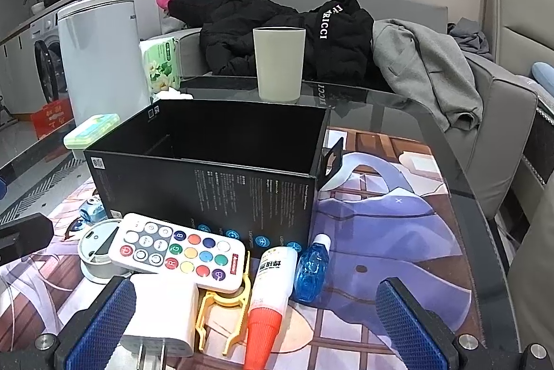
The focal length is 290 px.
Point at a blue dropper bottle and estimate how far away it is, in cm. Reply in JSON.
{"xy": [312, 271], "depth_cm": 16.0}
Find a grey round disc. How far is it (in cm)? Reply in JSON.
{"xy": [98, 250], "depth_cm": 19.2}
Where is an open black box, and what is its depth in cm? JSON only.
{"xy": [210, 174], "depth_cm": 17.3}
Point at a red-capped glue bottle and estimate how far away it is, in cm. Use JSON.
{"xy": [271, 309], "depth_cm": 15.2}
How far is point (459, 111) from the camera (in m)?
0.659
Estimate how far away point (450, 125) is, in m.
0.697
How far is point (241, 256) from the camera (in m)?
0.189
